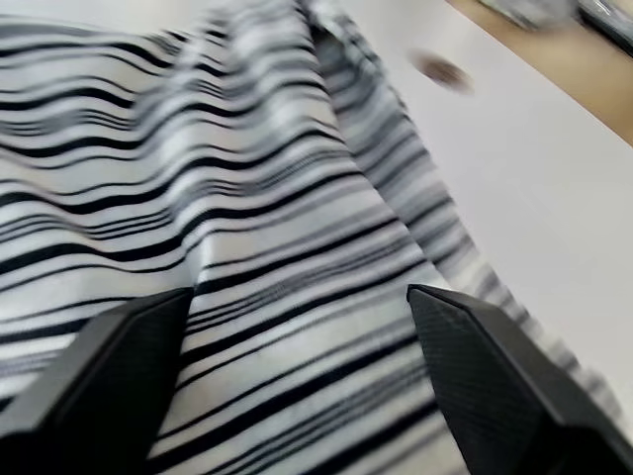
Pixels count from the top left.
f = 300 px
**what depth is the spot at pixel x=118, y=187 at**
0.112 m.

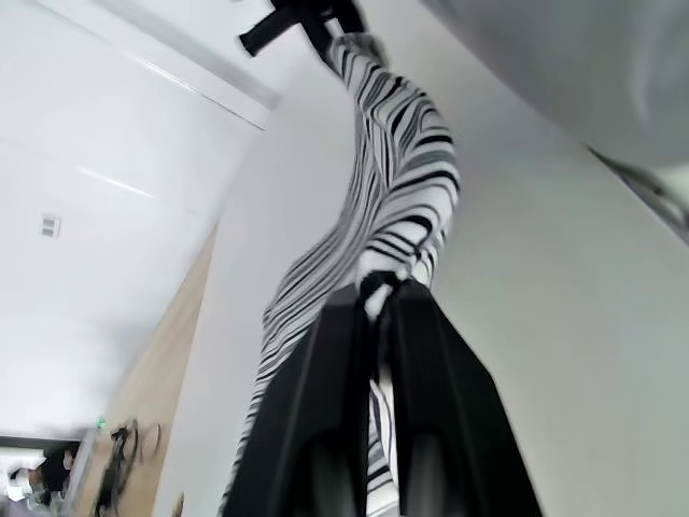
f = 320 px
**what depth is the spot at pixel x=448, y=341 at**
0.065 m.

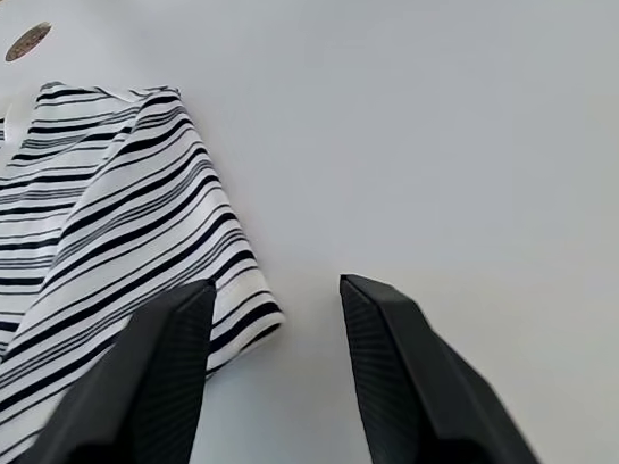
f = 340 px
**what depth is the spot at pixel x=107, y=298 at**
0.119 m.

